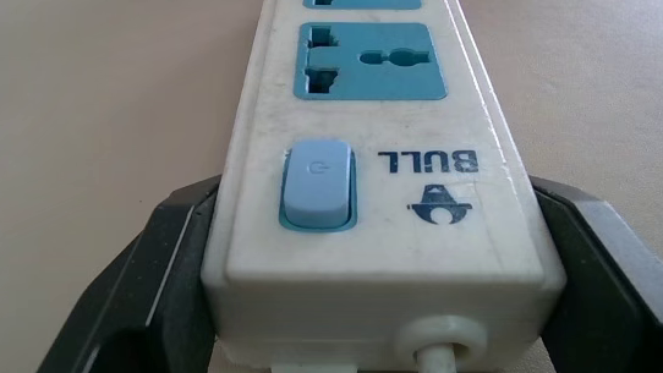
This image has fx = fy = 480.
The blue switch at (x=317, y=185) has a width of 11mm.
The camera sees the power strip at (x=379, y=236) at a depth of 76mm.
